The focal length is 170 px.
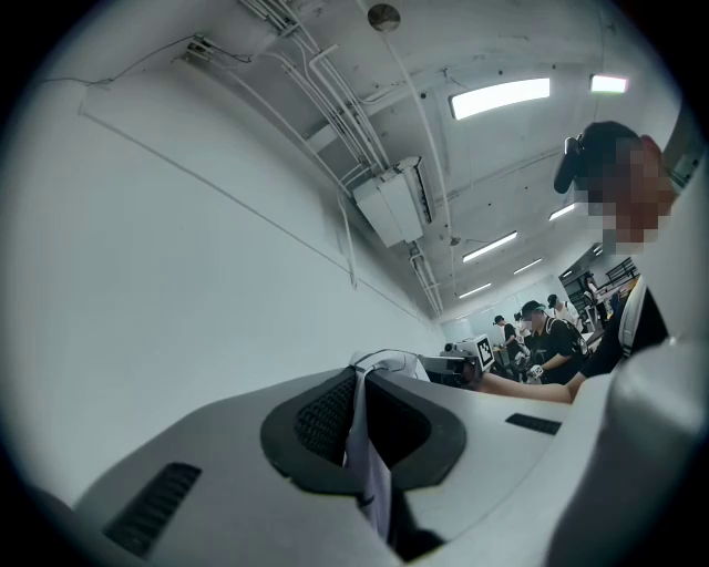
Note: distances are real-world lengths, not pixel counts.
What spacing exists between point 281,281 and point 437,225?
2.84 meters

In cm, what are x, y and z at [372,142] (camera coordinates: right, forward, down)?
(21.0, 125.8, -130.1)

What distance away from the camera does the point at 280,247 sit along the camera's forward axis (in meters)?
0.73

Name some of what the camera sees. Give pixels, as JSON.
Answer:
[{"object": "cloth", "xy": [365, 442]}]

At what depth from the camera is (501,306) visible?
4239 mm

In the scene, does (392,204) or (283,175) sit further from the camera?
(392,204)

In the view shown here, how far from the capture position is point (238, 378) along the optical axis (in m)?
0.37

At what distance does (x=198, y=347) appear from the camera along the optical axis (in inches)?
12.25

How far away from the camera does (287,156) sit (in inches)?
41.78

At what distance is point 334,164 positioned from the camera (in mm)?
1450

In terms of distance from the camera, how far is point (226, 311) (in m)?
0.42

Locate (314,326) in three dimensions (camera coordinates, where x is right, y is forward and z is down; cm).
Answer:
(-16.0, 72.2, 19.0)

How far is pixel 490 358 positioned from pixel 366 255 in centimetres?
155.3

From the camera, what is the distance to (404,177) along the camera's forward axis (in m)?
1.32

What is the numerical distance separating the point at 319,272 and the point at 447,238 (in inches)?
118.87

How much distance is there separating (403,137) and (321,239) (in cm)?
151.3

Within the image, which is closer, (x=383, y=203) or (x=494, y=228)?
(x=383, y=203)

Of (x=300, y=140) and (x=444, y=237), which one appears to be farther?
(x=444, y=237)
